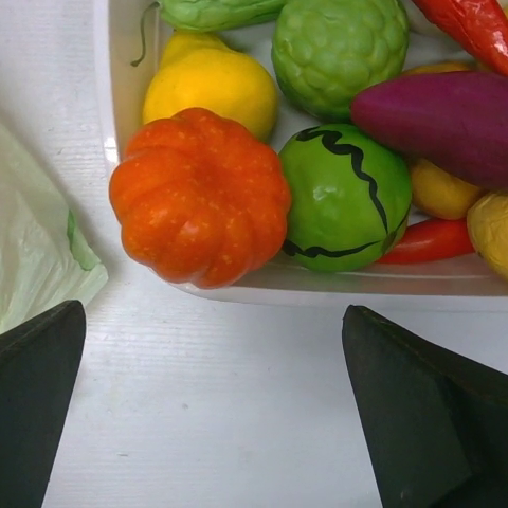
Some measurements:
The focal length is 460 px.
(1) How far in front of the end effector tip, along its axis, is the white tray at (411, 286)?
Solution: 0.058 meters
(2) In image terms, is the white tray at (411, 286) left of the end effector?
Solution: no
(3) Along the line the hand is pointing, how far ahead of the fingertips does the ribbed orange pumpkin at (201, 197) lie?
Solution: 0.054 meters
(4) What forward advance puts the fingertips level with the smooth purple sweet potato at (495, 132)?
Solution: 0.078 meters
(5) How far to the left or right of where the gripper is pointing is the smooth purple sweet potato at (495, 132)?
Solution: right by 0.118 meters
